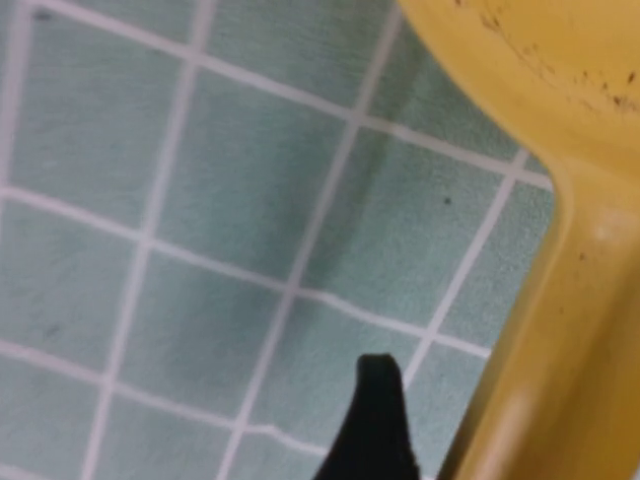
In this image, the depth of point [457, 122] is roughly 15.3 centimetres.
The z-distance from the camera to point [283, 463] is 20.3 centimetres.
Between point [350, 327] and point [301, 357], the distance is 1.9 centimetres.
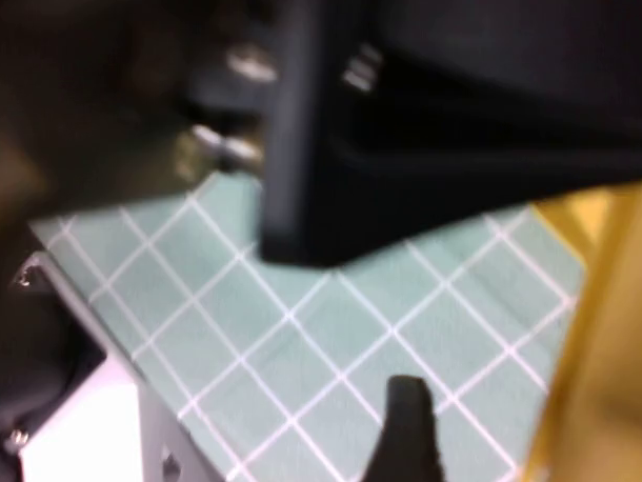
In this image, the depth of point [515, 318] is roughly 33.8 centimetres.
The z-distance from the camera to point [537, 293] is 33.5 centimetres.
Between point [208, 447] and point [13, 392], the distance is 12.7 centimetres.
